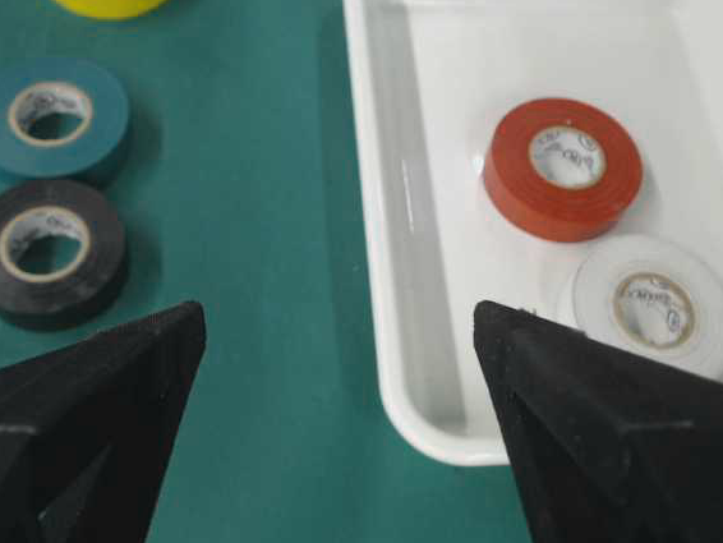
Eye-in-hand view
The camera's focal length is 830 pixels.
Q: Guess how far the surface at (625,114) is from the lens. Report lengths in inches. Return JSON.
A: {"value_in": 17.2}
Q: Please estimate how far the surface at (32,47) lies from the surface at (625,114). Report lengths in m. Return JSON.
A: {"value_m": 0.303}
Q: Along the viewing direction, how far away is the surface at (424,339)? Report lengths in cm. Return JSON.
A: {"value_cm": 35.9}
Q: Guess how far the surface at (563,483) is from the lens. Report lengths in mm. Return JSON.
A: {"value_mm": 123}
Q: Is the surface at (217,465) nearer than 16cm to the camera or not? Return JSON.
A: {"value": false}
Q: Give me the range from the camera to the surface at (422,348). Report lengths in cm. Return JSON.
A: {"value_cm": 35.6}
